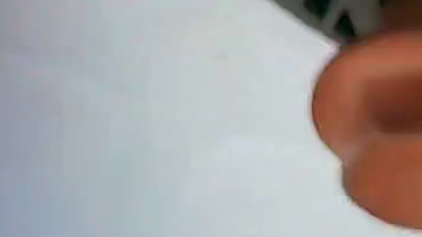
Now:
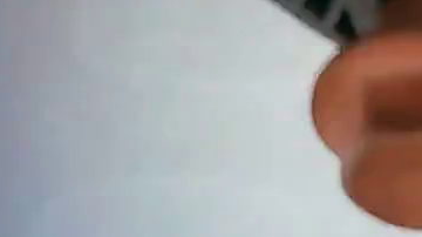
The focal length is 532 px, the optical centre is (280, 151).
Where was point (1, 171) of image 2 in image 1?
[70, 159]
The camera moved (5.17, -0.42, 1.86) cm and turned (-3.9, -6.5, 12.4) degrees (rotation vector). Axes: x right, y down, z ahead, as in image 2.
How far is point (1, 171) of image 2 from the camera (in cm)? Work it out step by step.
In image 1: (70, 159)
Lens distortion: small
Corrected for the turn = (70, 159) rotated by (3.9, 6.5, -12.4) degrees = (139, 160)
Shift in x = 139 - 1 = 138 px
Pixels from centre = 139 - 280 = -141 px
Depth = (focal length * move right - pixels from centre * move ahead) / shift = (532 * 5.17 - (-141) * 1.86) / 138 = (2750.44 - (-262.26)) / 138 = 3012.7 / 138 = 21.8 cm
